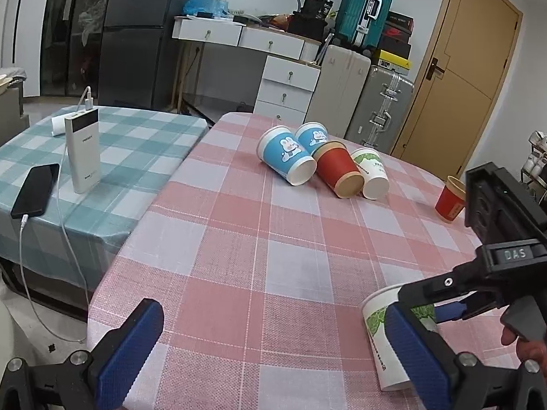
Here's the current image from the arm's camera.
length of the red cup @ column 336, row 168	10 centimeters.
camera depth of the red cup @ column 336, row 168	42 centimeters.
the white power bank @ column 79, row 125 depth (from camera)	34 centimeters.
